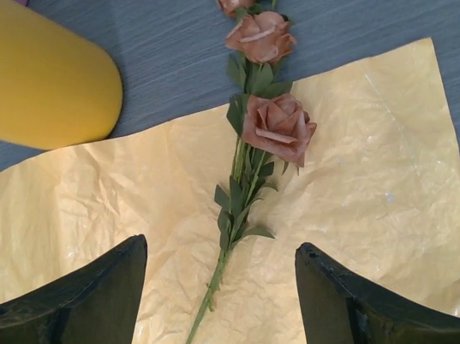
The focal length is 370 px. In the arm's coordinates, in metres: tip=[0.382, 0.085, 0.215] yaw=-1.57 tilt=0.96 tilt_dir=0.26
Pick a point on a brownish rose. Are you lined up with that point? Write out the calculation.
Brownish rose: at (278, 128)
Where the gripper would land if lowered vertically: (297, 231)
Gap right in the picture ≈ -0.004 m
Gap up in the picture ≈ 0.080 m
Picture right, in the arm's axes = (cos(yaw), sin(yaw)) = (cos(-1.57), sin(-1.57)) = (0.001, -1.000)
Picture up, in the arm's axes = (-sin(yaw), cos(yaw)) = (1.000, 0.001)
Move = gap right × picture right + gap up × picture up = -0.004 × (0.001, -1.000) + 0.080 × (1.000, 0.001) = (0.080, 0.004) m
Goal = tip + move = (0.382, 0.085) + (0.080, 0.004) = (0.462, 0.089) m
Distance to move = √(0.080² + 0.004²) = 0.080 m
Lined up (within 0.02 m)? 0.080 ≥ 0.02, so no
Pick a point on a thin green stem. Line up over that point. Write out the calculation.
Thin green stem: at (212, 287)
Where the gripper would land if lowered vertically: (297, 231)
Gap right in the picture ≈ -0.080 m
Gap up in the picture ≈ -0.055 m
Picture right, in the arm's axes = (cos(yaw), sin(yaw)) = (cos(-1.57), sin(-1.57)) = (0.001, -1.000)
Picture up, in the arm's axes = (-sin(yaw), cos(yaw)) = (1.000, 0.001)
Move = gap right × picture right + gap up × picture up = -0.080 × (0.001, -1.000) + (-0.055) × (1.000, 0.001) = (-0.055, 0.080) m
Goal = tip + move = (0.382, 0.085) + (-0.055, 0.080) = (0.327, 0.165) m
Distance to move = √((-0.055)² + 0.080²) = 0.097 m
Lined up before moving (within 0.02 m)? 0.097 ≥ 0.02, so no
